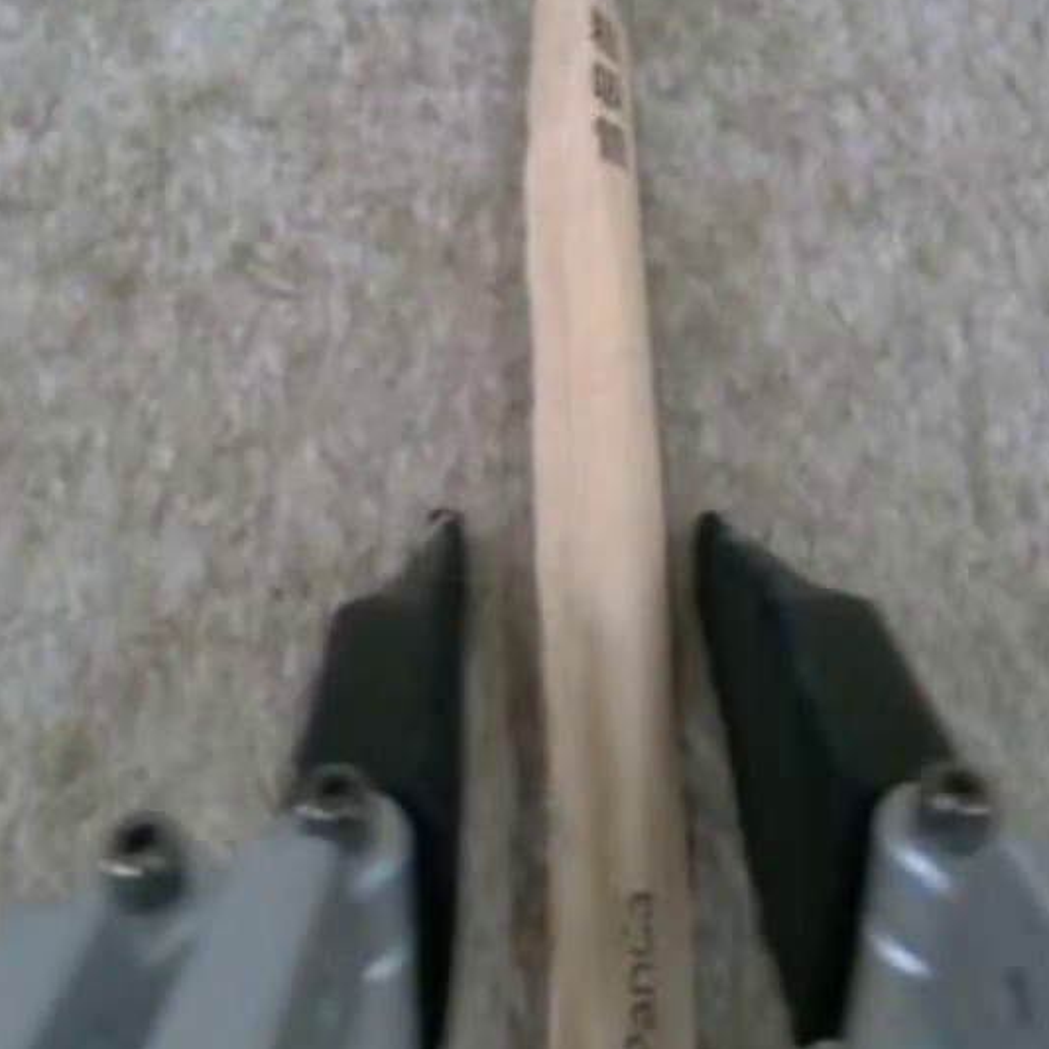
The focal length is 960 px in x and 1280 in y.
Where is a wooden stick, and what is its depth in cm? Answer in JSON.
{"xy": [593, 548], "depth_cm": 11.5}
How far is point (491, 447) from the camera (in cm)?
13.5
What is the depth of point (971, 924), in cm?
7.4
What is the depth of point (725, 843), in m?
0.121
